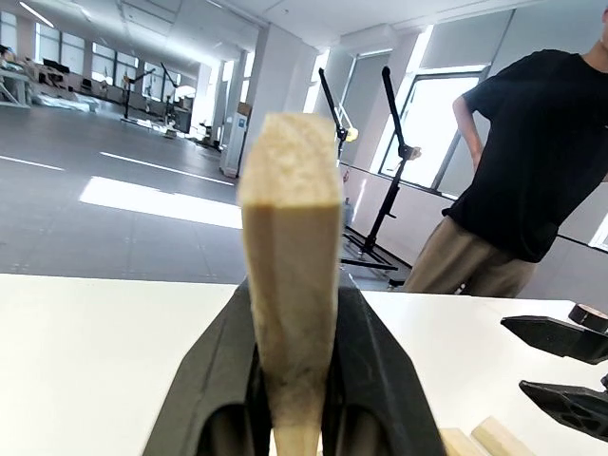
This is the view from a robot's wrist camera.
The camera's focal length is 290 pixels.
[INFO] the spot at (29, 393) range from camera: 0.246 m.
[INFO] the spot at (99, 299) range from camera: 0.379 m.
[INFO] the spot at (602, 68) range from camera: 0.856 m.
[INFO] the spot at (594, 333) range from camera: 0.227 m.
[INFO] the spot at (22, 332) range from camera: 0.299 m.
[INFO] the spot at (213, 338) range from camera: 0.062 m.
